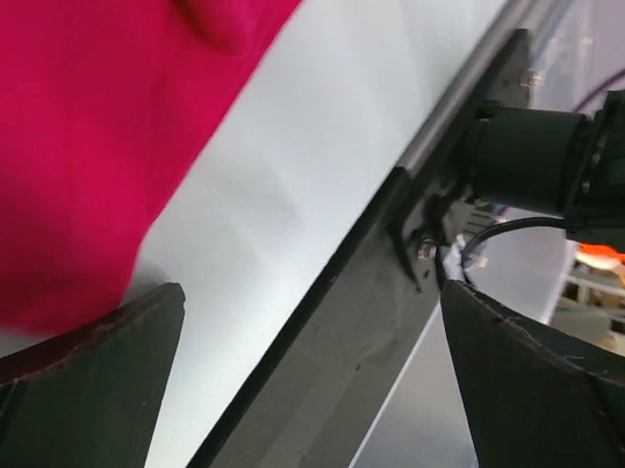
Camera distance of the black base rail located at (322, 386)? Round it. 24cm
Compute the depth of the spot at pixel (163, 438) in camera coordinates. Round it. 16cm
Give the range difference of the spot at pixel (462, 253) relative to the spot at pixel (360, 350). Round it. 7cm
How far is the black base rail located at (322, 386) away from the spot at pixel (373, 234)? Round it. 8cm
